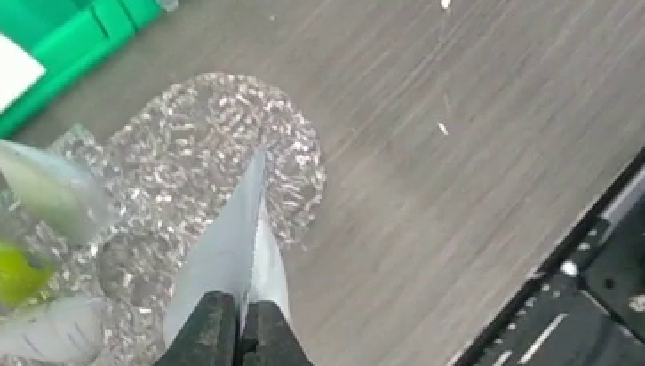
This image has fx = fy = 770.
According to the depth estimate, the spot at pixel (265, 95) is 0.46 m from the camera.
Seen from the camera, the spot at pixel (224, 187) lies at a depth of 0.44 m.
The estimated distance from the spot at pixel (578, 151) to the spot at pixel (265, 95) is 0.19 m.
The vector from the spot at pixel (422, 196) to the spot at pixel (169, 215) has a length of 0.15 m.
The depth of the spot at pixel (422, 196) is 0.46 m.
